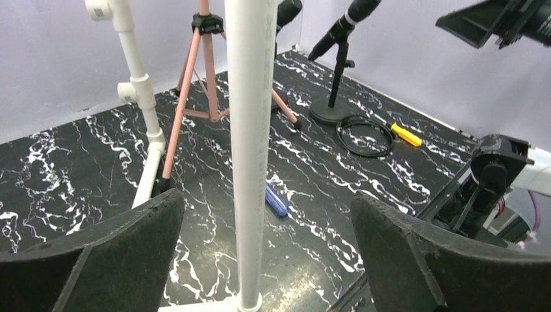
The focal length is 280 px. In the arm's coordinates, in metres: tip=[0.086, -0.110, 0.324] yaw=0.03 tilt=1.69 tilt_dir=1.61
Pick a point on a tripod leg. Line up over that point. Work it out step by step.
Tripod leg: pixel (193, 48)
Where the gripper would land: below the picture
Offset right in the picture ≈ -0.131 m
Offset up in the picture ≈ 0.411 m
Picture right, in the arm's axes = (cos(yaw), sin(yaw)) = (cos(0.03), sin(0.03)) = (1.000, 0.030)
Picture up, in the arm's axes = (-sin(yaw), cos(yaw)) = (-0.030, 1.000)
Move = offset right × picture right + offset up × picture up = -0.131 × (1.000, 0.030) + 0.411 × (-0.030, 1.000) = (-0.143, 0.407) m
Target = tip + move = (0.086, -0.110) + (-0.143, 0.407) = (-0.057, 0.297) m
Distance to move = √((-0.143)² + 0.407²) = 0.431 m
Already lined up (within 0.02 m)? 0.431 ≥ 0.02, so no
